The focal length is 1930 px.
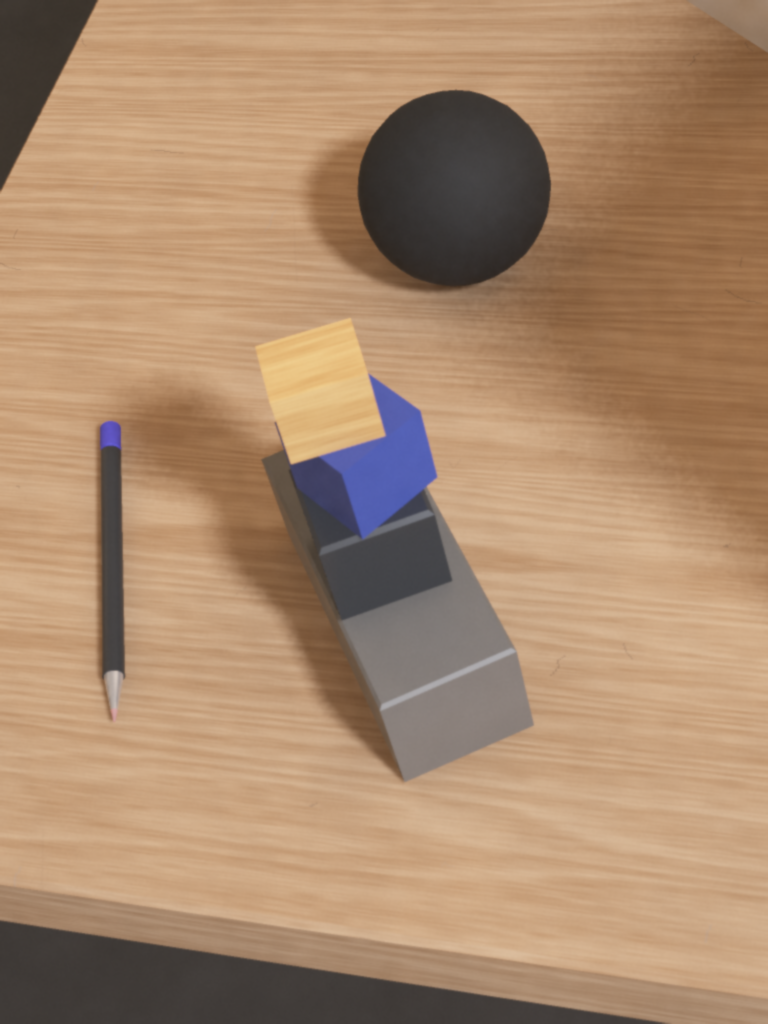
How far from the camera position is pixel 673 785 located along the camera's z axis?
1.791ft

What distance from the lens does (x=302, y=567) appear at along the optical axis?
2.032 feet

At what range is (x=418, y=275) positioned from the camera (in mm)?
663

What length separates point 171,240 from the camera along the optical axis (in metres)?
0.729

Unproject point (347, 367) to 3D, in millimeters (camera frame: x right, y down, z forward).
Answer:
(-9, -37, 494)

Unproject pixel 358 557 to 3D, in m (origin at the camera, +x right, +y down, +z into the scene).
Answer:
(-0.007, 0.013, 0.532)

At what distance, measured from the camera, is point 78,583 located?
0.633 m

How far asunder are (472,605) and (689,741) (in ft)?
0.243

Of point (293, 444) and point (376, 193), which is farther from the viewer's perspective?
point (376, 193)

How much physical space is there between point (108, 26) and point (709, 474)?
360 millimetres

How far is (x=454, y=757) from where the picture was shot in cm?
56.2

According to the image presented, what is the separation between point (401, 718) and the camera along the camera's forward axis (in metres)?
0.538

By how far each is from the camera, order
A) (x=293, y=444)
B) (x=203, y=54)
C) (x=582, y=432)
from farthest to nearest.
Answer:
1. (x=203, y=54)
2. (x=582, y=432)
3. (x=293, y=444)

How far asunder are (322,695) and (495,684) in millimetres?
67

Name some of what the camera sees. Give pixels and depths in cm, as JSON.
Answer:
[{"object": "block", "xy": [320, 391], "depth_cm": 49.2}]

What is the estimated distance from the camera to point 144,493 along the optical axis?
65.2 cm

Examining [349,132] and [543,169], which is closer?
[543,169]

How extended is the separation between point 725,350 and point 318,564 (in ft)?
0.552
